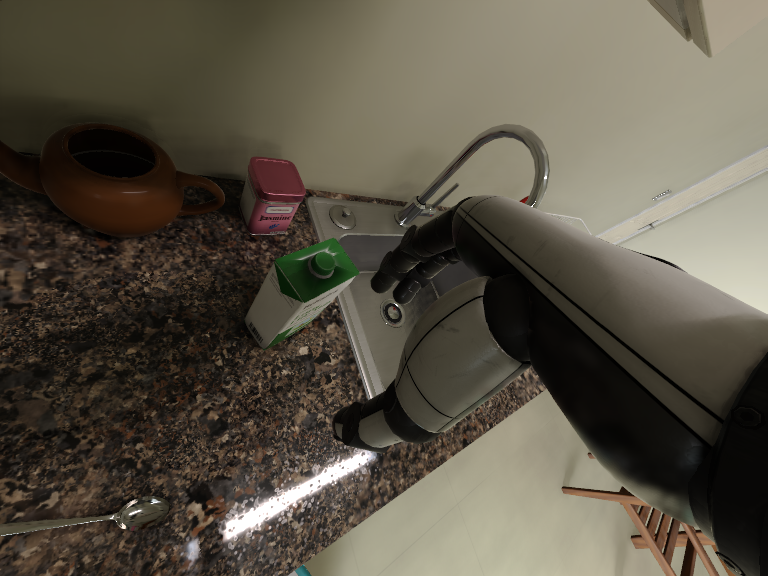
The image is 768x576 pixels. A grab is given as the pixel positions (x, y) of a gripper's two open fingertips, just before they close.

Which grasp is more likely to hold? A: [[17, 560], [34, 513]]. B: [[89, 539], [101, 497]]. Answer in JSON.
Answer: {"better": "B", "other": "slips"}

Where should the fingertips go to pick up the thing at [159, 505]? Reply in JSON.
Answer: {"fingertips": [[94, 534], [105, 501]]}

